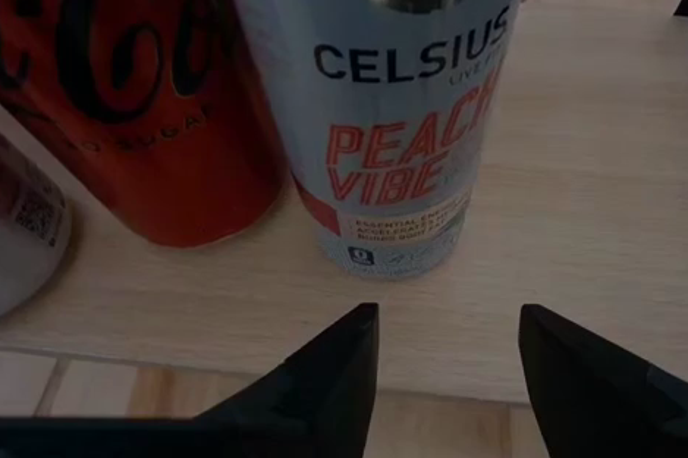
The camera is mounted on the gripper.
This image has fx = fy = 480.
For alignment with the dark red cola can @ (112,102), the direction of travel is left.
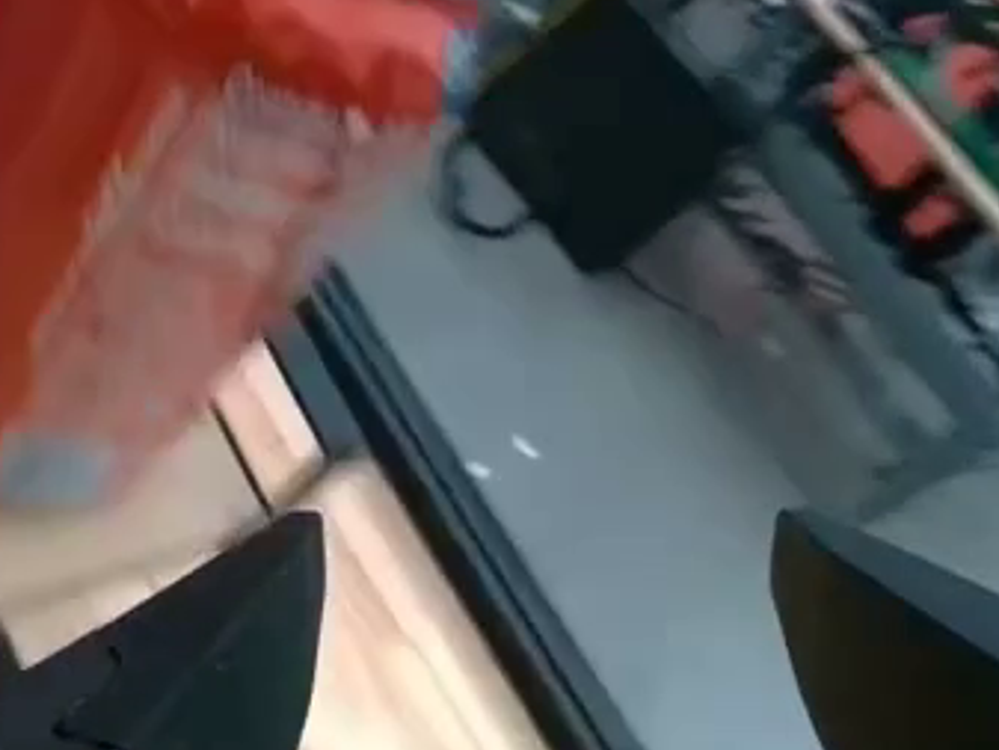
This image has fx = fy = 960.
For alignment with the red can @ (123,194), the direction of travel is left.
